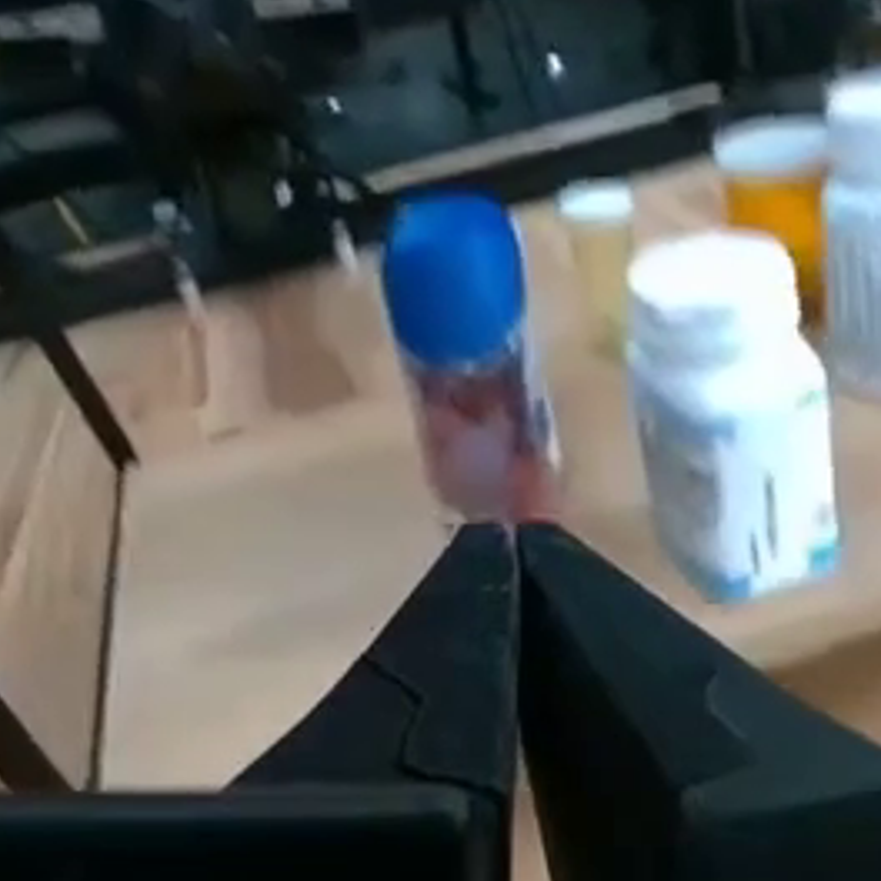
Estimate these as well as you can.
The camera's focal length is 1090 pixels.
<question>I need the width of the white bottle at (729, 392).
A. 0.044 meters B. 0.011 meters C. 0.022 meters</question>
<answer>A</answer>
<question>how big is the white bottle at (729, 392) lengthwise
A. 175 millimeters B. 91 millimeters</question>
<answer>B</answer>
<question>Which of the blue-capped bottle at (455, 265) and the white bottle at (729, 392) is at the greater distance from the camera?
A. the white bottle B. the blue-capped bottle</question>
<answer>B</answer>
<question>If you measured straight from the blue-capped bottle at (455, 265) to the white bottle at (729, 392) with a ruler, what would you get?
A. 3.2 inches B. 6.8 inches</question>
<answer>A</answer>
